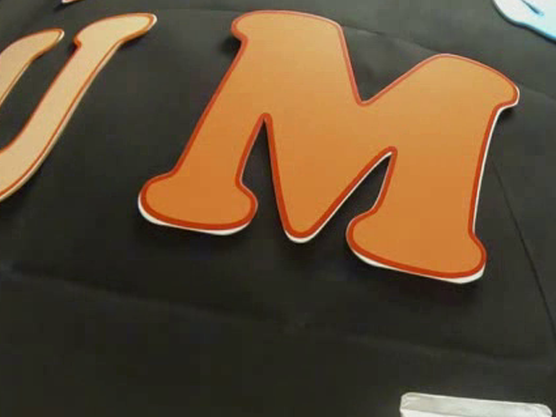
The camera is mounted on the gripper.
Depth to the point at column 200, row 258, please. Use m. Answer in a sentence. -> Looking through the camera, the point at column 200, row 258 is about 0.396m away.
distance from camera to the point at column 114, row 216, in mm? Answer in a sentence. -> The z-distance from the camera to the point at column 114, row 216 is 404mm.
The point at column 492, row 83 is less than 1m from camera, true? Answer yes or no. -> yes
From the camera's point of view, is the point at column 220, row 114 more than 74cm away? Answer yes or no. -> no
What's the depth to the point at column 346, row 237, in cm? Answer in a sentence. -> The point at column 346, row 237 appears at a camera distance of 41.4cm.
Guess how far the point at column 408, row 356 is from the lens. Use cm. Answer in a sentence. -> The camera is separated from the point at column 408, row 356 by 37.9cm.
